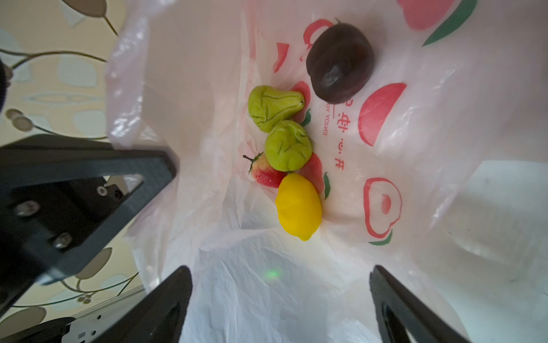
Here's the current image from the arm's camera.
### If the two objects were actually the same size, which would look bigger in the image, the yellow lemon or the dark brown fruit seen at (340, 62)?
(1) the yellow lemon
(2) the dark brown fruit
2

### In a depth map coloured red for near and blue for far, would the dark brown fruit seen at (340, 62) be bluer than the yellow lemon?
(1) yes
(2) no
2

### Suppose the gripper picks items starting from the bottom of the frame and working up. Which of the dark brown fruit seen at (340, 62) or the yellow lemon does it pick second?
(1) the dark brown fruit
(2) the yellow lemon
1

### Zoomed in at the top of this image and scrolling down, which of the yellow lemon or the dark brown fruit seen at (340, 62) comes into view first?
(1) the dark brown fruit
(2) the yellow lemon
1

